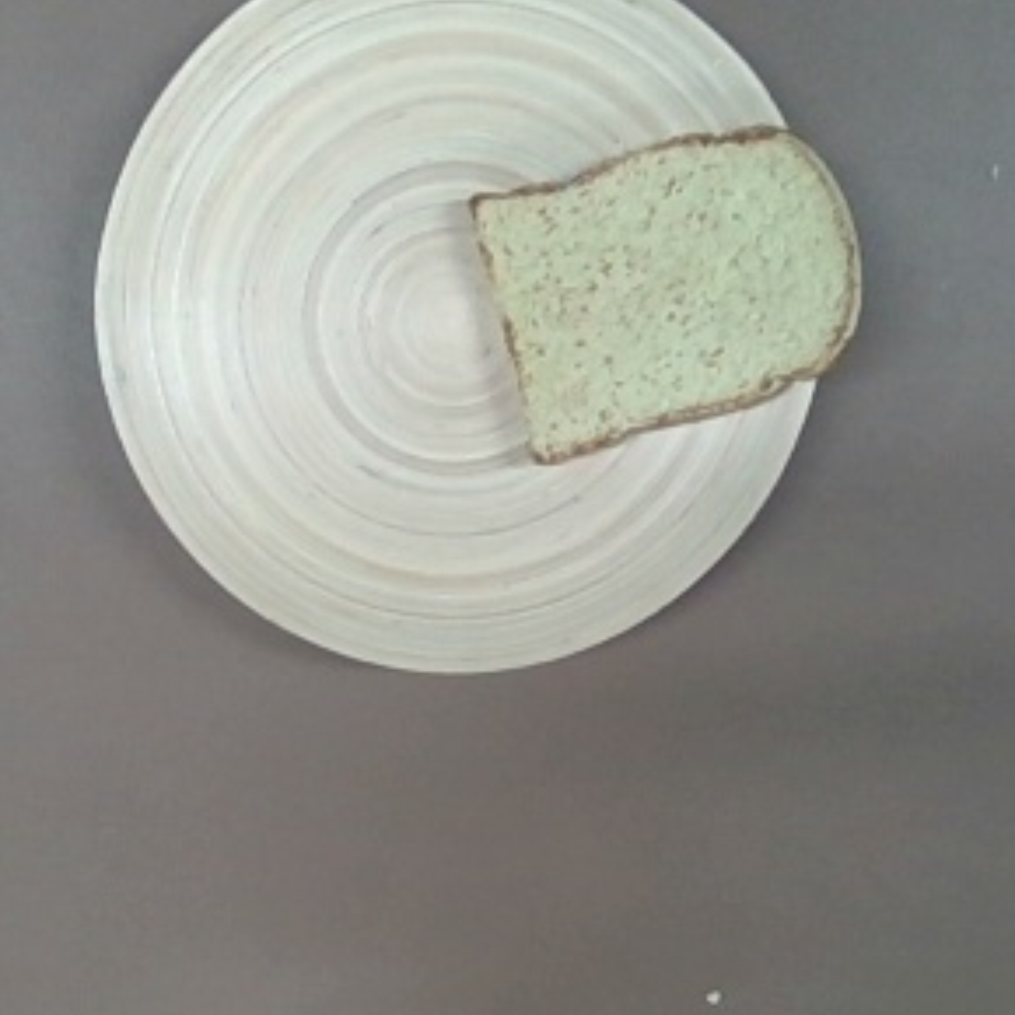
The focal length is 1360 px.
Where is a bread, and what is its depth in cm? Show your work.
Position in the image: (677, 285)
Edges: (506, 333), (852, 232)
Size in the image = √((852 − 506)² + (333 − 232)²) = 360 px
Physical size ≈ 14.2 cm
Distance from the camera = focal length × physical size / size in the image = 1360 × 14.2 / 360 = 53.6 cm
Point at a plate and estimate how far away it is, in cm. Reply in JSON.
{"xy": [309, 383], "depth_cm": 60.4}
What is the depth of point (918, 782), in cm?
62.9
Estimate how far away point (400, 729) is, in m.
0.644
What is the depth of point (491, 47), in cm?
56.0
